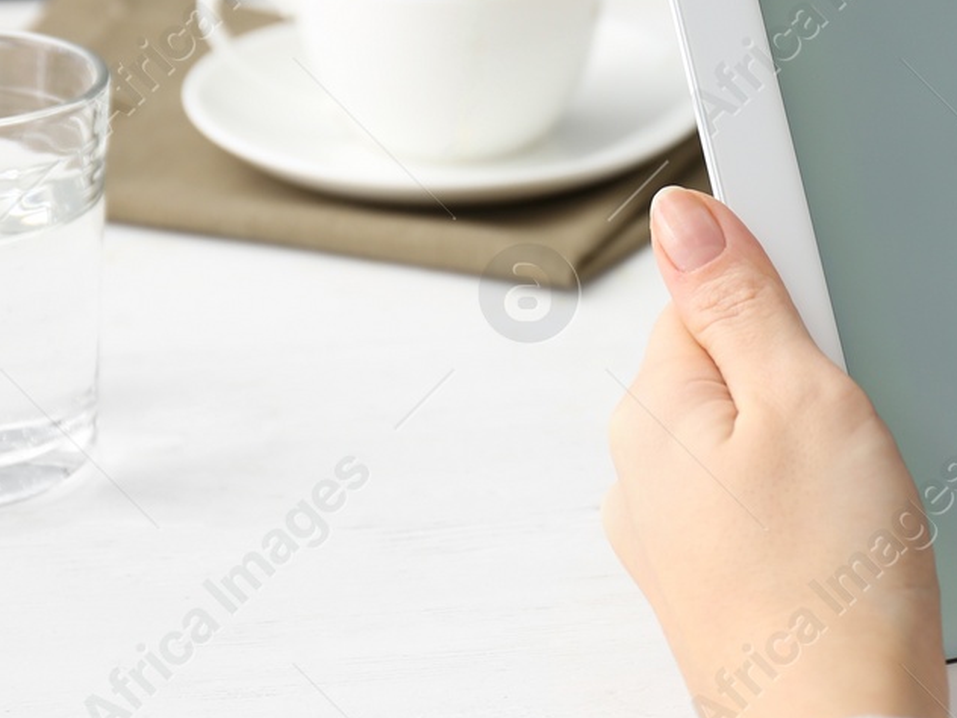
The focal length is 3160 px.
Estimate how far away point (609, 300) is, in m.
0.796
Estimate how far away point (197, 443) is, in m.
0.726
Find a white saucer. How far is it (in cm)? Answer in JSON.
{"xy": [364, 168], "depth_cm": 82.3}
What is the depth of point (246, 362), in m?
0.759
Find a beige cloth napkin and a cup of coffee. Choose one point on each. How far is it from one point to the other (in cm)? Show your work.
Beige cloth napkin: pixel (286, 212), depth ≈ 81.0 cm
Cup of coffee: pixel (433, 12), depth ≈ 81.0 cm
Difference across the image ≈ 6.3 cm
Depth difference = 81.0 − 81.0 = 0.0 cm
Total distance = √(difference across the image² + depth difference²) = √(6.3² + 0.0²) = 6.3 cm
